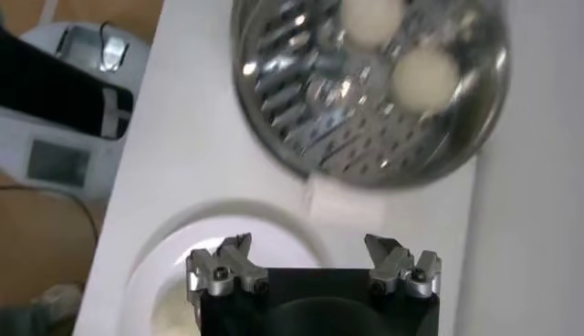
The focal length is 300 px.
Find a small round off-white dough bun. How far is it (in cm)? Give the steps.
Pixel: (371, 17)
Edge pixels: (342, 24), (400, 24)
Apparent span = 400 - 342 = 58 px
True span ≈ 7.2 cm
Distance = focal length * true span / apparent span = 300 * 7.2 / 58 = 37.2 cm
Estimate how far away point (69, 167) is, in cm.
92.1
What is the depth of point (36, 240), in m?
1.060
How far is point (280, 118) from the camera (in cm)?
35.4
